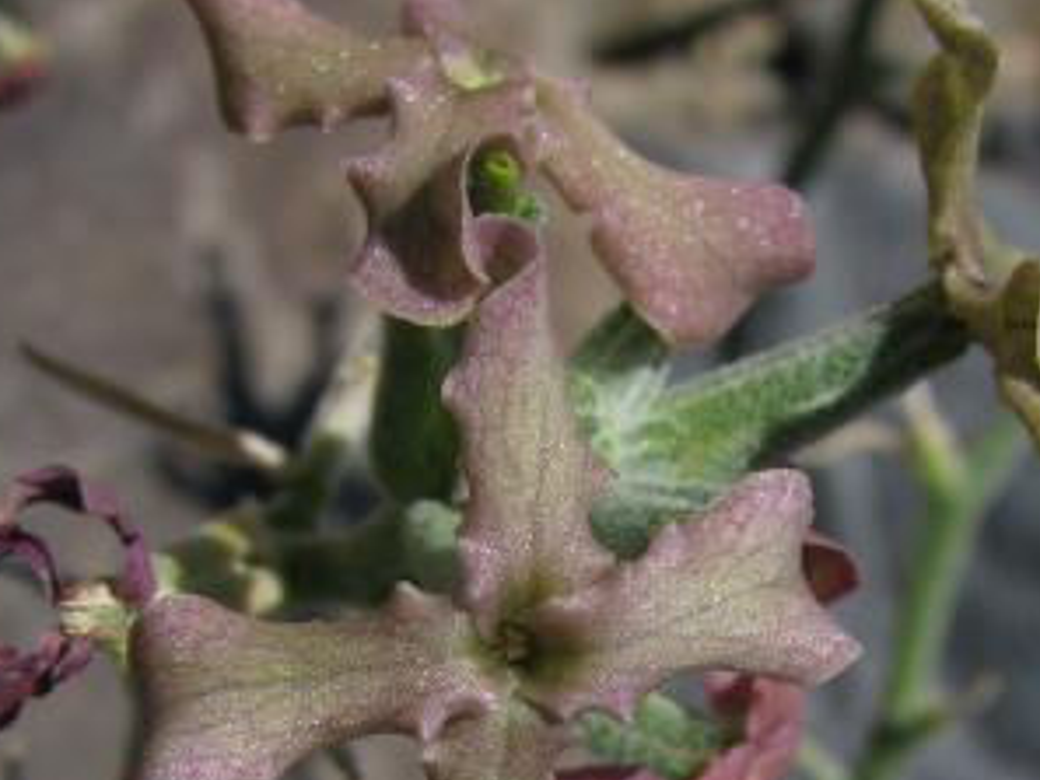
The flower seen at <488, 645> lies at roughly 11.7 cm from the camera.
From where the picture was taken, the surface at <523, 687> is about 11.7 cm away.
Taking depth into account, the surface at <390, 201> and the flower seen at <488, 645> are 1.5 cm apart.
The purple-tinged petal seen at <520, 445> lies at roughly 11.5 cm from the camera.
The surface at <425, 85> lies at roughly 11.7 cm from the camera.
